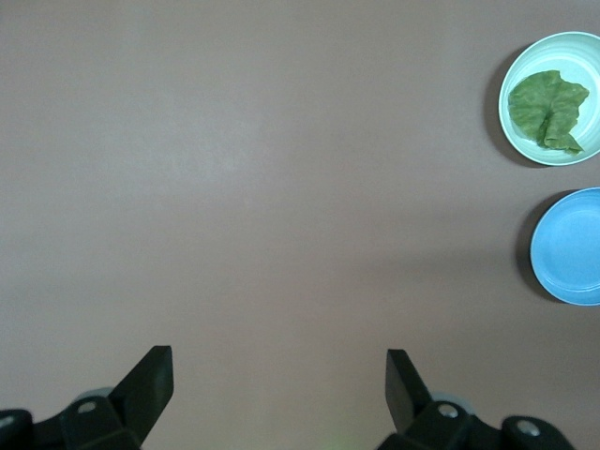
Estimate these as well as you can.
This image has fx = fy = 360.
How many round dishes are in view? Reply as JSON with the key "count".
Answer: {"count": 2}
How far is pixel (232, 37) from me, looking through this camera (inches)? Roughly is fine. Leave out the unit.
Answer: 23
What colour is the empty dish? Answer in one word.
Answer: Blue
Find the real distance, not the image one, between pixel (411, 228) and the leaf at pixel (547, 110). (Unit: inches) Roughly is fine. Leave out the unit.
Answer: 11
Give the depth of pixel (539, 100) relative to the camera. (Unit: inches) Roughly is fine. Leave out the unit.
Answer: 22
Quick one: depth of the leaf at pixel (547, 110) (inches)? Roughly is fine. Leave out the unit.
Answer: 22
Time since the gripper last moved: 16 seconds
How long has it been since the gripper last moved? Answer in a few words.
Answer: 16 seconds
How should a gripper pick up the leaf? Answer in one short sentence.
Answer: Pinch it lightly so it doesn't tear or get crushed.
